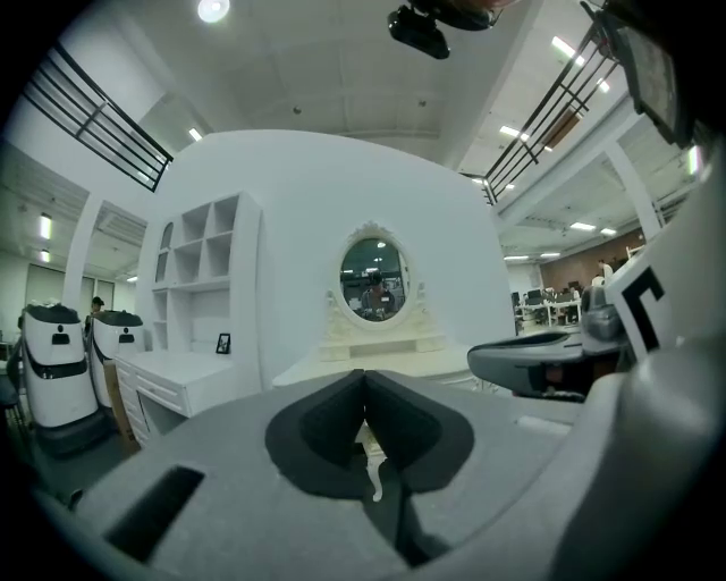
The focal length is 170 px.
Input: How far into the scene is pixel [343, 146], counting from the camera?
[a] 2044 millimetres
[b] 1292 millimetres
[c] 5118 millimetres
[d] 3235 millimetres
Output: b
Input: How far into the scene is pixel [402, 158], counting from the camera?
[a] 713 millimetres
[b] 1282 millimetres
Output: b
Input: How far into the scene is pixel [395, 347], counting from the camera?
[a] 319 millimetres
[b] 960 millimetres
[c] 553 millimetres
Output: b
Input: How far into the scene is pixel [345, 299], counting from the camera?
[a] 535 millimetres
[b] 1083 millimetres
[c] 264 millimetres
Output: b
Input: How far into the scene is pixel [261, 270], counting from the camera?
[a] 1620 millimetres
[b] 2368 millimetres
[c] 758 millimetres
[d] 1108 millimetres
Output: d
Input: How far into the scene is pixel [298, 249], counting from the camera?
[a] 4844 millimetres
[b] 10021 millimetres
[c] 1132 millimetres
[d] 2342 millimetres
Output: c
